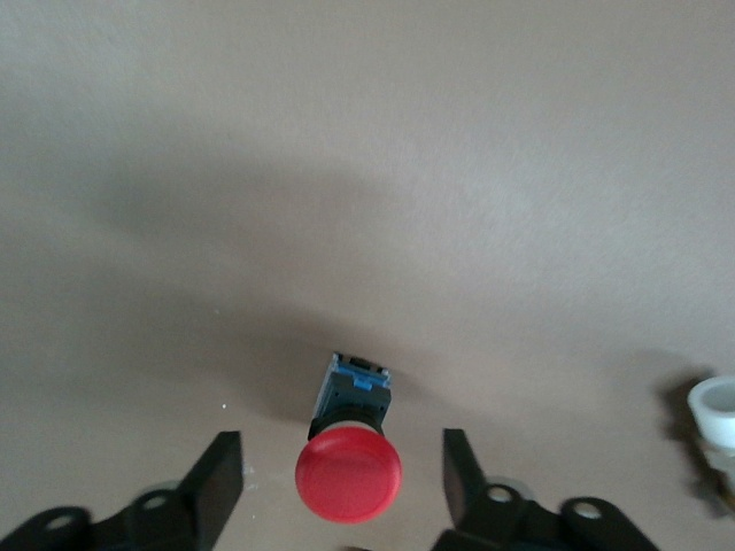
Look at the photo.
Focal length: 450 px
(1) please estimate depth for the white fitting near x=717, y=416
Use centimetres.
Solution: Approx. 20.7 centimetres.
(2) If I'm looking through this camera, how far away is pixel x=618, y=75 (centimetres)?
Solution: Approx. 20.0 centimetres.
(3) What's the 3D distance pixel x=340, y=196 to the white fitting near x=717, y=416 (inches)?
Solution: Approx. 8.0 inches.
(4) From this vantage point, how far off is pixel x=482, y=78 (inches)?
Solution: Approx. 7.8 inches.
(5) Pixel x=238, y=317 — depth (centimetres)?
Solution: Approx. 21.7 centimetres.
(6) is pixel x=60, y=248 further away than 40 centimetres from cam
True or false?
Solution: False.
